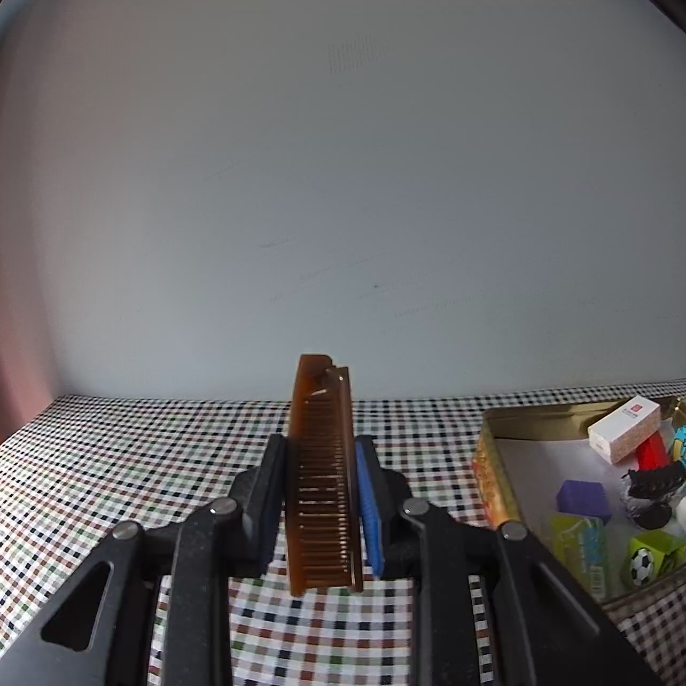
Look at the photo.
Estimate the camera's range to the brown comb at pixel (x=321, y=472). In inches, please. 4.1 in
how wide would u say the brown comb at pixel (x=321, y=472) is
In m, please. 0.022 m
